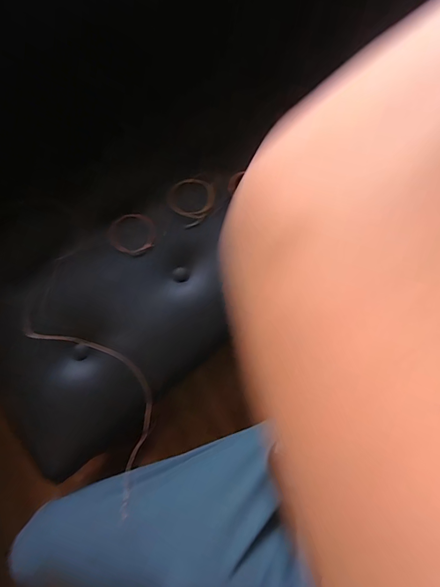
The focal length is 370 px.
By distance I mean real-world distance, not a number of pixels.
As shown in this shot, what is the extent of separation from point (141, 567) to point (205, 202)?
433 millimetres

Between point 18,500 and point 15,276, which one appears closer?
point 15,276

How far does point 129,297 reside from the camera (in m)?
0.48

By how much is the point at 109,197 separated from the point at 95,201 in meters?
0.02

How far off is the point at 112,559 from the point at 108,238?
1.219 ft

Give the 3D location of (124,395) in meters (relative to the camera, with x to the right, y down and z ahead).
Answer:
(-0.127, 0.136, 0.492)

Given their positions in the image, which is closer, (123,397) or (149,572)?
(149,572)

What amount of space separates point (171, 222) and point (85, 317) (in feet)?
0.55

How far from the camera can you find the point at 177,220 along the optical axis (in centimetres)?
49.9

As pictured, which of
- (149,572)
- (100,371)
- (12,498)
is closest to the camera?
(149,572)

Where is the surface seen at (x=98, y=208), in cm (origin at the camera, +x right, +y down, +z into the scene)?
(-17.7, -12.4, 53.7)

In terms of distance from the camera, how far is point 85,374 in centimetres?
47.6

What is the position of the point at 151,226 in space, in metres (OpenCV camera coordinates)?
(-0.093, -0.092, 0.503)

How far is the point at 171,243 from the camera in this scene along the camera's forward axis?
0.50 meters

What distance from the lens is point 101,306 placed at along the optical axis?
47.5 cm

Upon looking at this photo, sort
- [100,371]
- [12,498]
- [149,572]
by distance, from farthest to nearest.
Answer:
1. [12,498]
2. [100,371]
3. [149,572]

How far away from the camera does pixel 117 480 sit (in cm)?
46.0

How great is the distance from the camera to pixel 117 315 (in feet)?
1.57

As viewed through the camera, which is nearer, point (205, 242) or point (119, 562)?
point (119, 562)

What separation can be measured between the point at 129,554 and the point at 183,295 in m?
0.29

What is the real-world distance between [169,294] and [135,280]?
1.86 inches

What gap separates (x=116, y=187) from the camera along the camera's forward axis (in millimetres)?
532

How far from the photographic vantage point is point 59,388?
1.530ft
